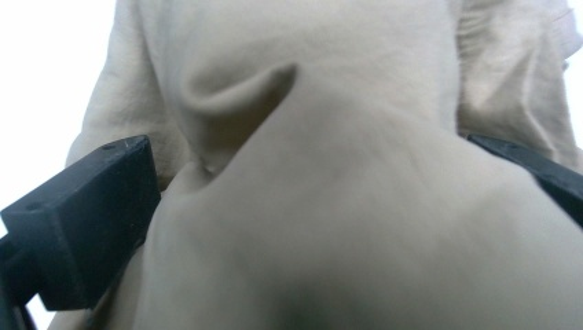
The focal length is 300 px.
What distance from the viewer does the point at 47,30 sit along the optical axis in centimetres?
15.3

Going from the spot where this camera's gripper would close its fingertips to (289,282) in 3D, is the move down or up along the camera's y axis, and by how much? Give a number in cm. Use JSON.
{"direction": "down", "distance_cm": 2.9}

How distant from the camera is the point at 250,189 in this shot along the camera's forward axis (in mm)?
71

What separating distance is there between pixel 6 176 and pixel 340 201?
146 mm

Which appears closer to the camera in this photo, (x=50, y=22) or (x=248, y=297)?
(x=248, y=297)

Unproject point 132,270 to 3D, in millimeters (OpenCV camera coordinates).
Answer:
(-44, 29, 81)

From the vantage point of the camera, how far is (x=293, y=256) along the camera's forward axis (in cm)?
6.3

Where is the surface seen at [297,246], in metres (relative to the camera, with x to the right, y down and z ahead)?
(0.001, 0.017, 0.064)

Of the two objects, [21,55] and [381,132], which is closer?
[381,132]

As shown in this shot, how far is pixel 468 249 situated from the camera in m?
0.06

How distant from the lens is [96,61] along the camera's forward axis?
0.484 feet

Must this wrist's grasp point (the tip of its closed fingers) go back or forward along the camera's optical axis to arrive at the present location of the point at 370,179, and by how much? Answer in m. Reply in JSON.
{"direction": "back", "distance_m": 0.039}

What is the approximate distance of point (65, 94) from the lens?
141 millimetres

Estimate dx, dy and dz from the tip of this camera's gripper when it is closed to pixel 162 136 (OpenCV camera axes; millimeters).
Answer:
(-55, -7, 9)

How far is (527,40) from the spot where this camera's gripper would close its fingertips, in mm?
93

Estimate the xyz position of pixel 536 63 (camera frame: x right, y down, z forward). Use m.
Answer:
(0.091, -0.038, 0.110)

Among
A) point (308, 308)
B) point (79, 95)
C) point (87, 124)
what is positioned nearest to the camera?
point (308, 308)

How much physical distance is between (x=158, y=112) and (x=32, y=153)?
0.07 meters

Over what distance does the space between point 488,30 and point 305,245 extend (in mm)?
112

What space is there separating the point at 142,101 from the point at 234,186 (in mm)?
71

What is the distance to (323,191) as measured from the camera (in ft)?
0.23

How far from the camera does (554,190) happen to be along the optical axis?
0.07m

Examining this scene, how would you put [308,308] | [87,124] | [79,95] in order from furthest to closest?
[79,95]
[87,124]
[308,308]

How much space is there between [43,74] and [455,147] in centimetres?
18.0

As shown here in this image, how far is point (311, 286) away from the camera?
0.06 meters

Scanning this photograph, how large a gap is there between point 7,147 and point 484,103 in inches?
8.00

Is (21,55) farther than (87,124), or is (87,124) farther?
(21,55)
